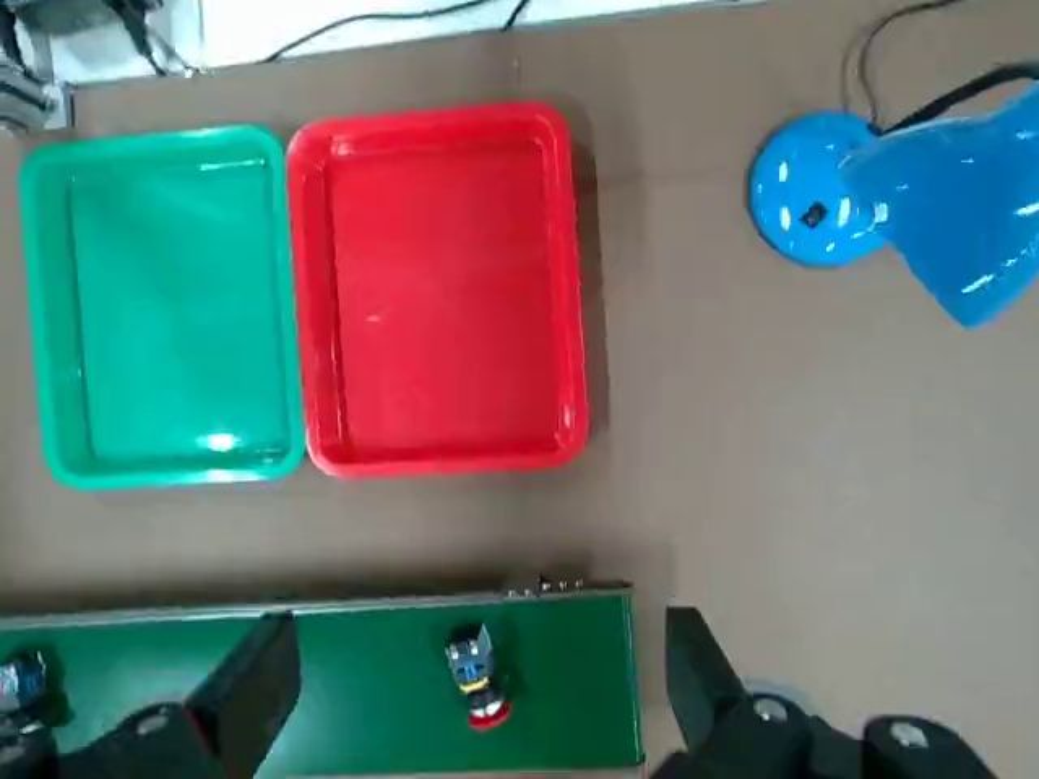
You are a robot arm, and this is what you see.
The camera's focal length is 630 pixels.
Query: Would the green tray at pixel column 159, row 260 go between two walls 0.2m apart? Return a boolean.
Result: false
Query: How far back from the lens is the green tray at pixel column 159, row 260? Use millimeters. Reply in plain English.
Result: From where the picture was taken, the green tray at pixel column 159, row 260 is about 620mm away.
